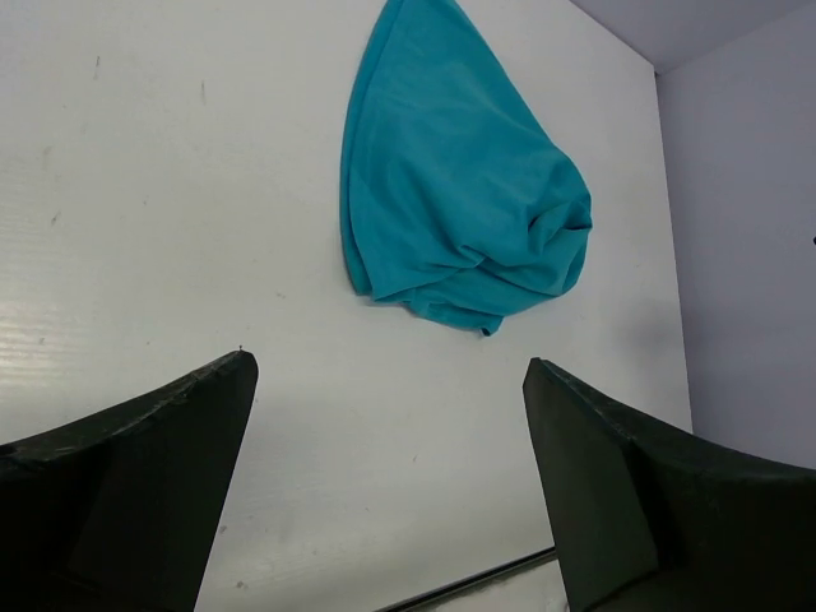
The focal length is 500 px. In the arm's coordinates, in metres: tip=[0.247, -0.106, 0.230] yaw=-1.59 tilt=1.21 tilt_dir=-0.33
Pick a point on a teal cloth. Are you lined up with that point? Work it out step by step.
Teal cloth: at (466, 222)
Going straight down, the gripper lands at: (180, 394)
Gap right in the image: about 0.195 m
Gap up in the image: about 0.147 m
Image right, in the arm's axes = (cos(yaw), sin(yaw)) = (cos(-1.59), sin(-1.59)) = (-0.019, -1.000)
Image up, in the arm's axes = (-sin(yaw), cos(yaw)) = (1.000, -0.019)
Move = gap right * image right + gap up * image up = 0.195 * (-0.019, -1.000) + 0.147 * (1.000, -0.019) = (0.143, -0.198) m
Goal = tip + move = (0.247, -0.106) + (0.143, -0.198) = (0.390, -0.304) m
Distance to move = sqrt(0.143^2 + (-0.198)^2) = 0.244 m
Lined up (within 0.02 m)? 0.244 >= 0.02, so no
